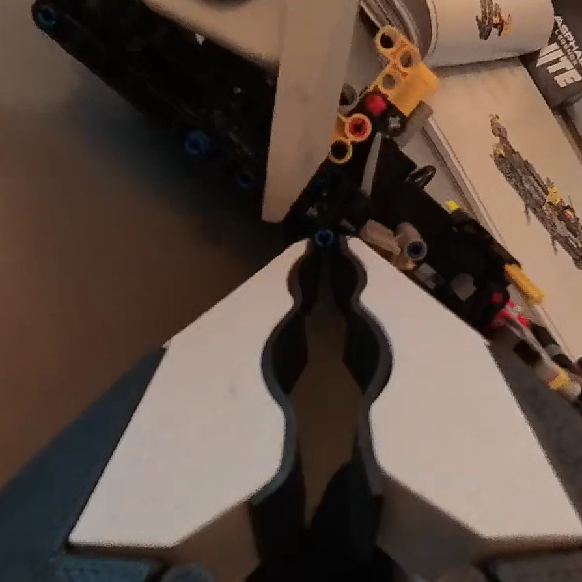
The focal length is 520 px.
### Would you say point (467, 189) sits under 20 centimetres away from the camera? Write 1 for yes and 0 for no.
0

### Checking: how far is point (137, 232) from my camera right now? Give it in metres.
Approximately 0.176 metres.

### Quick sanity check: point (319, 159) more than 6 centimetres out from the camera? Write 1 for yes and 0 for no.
1

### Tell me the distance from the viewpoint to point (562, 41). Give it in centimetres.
40.6 centimetres from the camera.

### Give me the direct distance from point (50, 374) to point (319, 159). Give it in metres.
Roughly 0.093 metres in a straight line.

